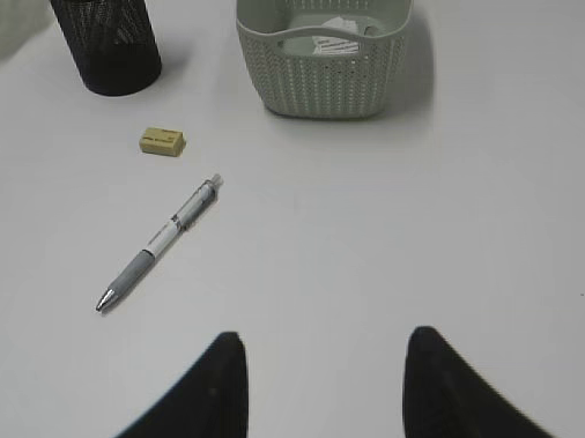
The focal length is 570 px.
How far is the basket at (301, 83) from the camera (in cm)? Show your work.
Real size ≈ 13.4 cm
Edge pixels: (245, 59), (402, 59)
Size in the image = 402 - 245 = 157 px
Depth = focal length × real size / size in the image = 570 × 13.4 / 157 = 48.6 cm
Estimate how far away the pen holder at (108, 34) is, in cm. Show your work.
Real size ≈ 7.6 cm
Edge pixels: (72, 52), (152, 29)
Size in the image = √((152 - 72)² + (52 - 29)²) = 83 px
Depth = focal length × real size / size in the image = 570 × 7.6 / 83 = 52.2 cm
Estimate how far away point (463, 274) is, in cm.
41.9
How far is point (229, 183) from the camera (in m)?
0.48
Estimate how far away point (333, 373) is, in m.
0.37
